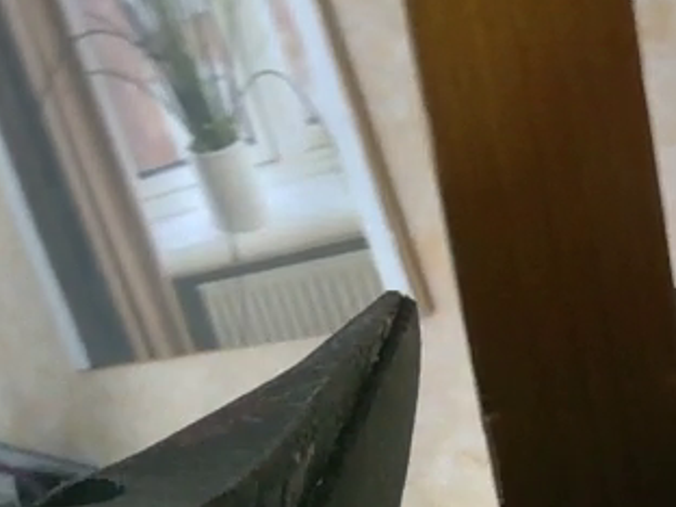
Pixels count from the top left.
Which sits in front relative to the camera, the surface at column 245, row 471 or the surface at column 345, row 167? Reply in plain English.

The surface at column 245, row 471, it seems.

Which sits in front relative to the camera, the surface at column 555, row 170 or the surface at column 267, row 72? Reply in plain English.

The surface at column 555, row 170, it seems.

Which sits in front relative to the camera, the surface at column 334, row 102 or the surface at column 92, row 451? Reply in plain English.

The surface at column 334, row 102, it seems.

How far away from the viewer does the surface at column 648, row 358 sit? Reply in plain English.

Approximately 10.5 centimetres.

